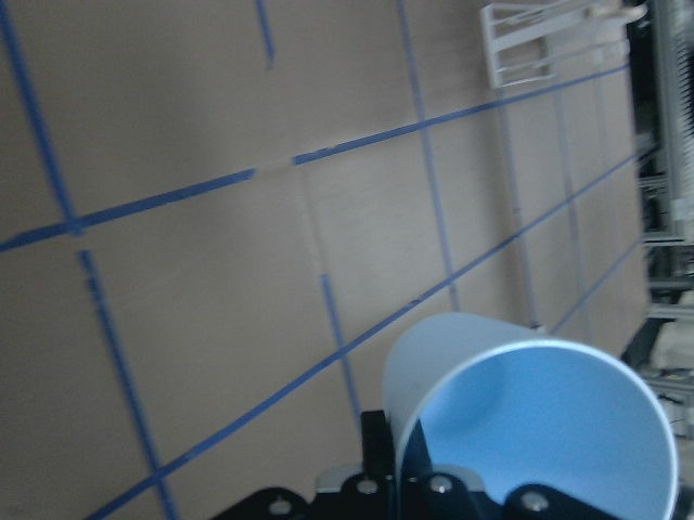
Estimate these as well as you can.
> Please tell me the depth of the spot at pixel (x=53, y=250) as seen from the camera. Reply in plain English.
Roughly 0.43 metres from the viewpoint.
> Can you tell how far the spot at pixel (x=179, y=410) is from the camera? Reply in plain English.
The spot at pixel (x=179, y=410) sits about 0.51 metres away.
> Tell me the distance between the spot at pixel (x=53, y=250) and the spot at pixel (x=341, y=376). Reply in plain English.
It comes to 0.36 metres.
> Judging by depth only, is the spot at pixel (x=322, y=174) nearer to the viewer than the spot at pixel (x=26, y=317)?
No
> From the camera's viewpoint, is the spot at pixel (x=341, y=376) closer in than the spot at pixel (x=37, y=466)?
No
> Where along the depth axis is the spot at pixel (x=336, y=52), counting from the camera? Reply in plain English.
I'd say 0.64 metres.
